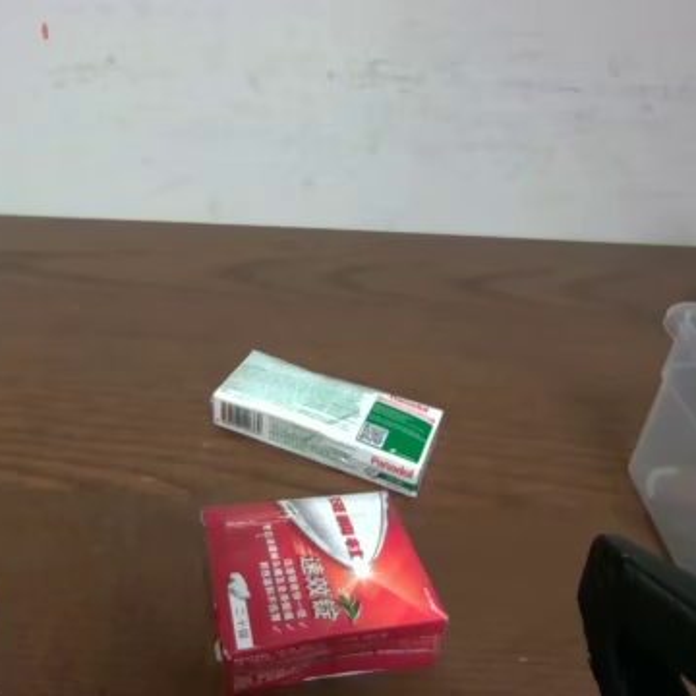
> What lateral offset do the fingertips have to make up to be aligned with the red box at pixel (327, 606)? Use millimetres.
Estimate: 22 millimetres right.
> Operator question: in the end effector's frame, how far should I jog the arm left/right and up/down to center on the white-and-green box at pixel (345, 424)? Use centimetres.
The gripper should go 4.0 centimetres right and 11.0 centimetres down.
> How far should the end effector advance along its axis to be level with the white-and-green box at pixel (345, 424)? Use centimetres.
About 21.0 centimetres.
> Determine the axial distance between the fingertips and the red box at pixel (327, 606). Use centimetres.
Close to 9.6 centimetres.
